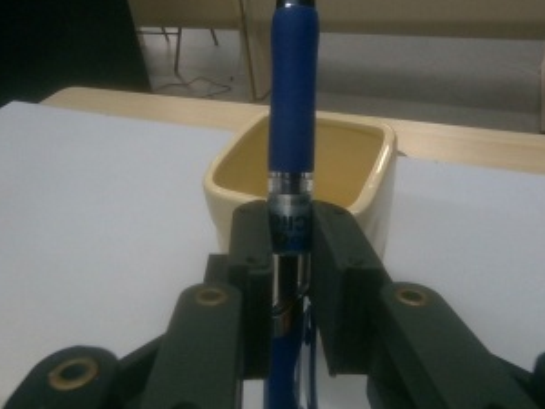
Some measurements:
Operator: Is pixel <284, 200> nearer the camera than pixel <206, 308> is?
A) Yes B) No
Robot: B)
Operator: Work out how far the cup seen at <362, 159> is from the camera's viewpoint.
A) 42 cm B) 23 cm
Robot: B)
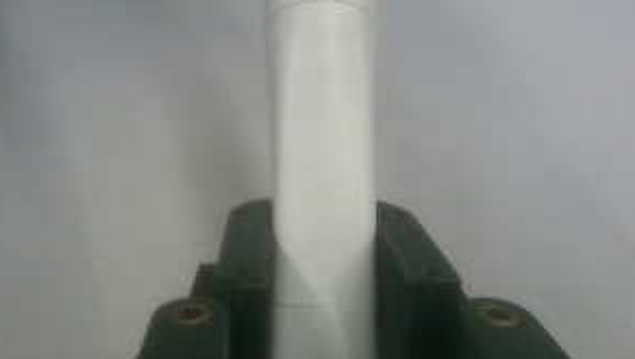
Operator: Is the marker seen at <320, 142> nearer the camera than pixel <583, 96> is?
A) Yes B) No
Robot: A)
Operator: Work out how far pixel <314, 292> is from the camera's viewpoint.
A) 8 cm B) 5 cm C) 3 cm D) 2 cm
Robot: A)
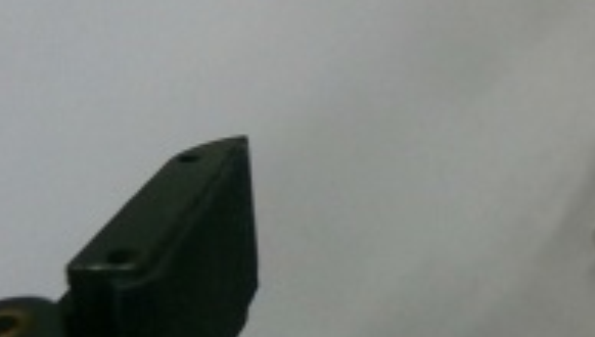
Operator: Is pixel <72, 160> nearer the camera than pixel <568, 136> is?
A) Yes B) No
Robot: B)
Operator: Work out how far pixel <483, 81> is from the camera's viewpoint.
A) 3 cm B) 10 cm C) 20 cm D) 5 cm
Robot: C)
